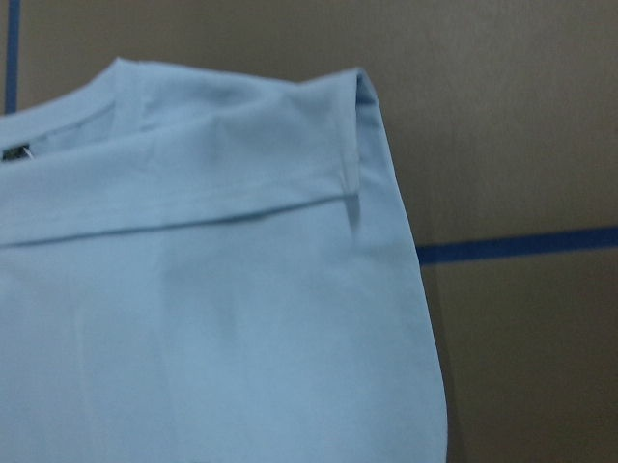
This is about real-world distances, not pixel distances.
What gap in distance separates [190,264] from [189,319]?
30 millimetres

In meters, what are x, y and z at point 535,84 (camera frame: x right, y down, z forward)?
(0.115, -0.074, 0.227)

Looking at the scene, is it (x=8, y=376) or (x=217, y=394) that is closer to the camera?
(x=217, y=394)

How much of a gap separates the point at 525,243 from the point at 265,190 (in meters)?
0.14

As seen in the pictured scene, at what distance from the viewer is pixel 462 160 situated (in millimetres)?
230

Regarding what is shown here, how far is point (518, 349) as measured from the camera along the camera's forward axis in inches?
8.29

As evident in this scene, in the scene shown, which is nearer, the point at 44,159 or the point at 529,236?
the point at 529,236

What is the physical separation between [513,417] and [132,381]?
0.649 feet

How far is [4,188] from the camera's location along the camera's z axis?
0.947 feet

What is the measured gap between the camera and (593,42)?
0.732 ft

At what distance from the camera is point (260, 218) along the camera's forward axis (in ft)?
0.80

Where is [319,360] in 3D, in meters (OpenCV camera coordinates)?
(0.005, 0.067, 0.229)

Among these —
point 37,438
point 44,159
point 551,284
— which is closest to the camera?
point 551,284

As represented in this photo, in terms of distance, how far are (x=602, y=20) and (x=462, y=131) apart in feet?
0.29

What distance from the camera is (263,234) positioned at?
0.799 ft

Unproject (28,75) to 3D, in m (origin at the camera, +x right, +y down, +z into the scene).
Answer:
(-0.196, -0.108, 0.310)

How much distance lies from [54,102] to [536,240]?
1.004ft

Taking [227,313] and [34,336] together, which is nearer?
[227,313]

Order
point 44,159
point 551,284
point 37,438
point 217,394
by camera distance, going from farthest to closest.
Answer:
point 44,159 → point 37,438 → point 217,394 → point 551,284

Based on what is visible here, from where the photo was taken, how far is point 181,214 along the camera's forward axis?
25.5 centimetres

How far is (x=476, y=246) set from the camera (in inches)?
8.74

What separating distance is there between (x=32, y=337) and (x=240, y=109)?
7.38 inches

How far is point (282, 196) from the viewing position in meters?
0.24
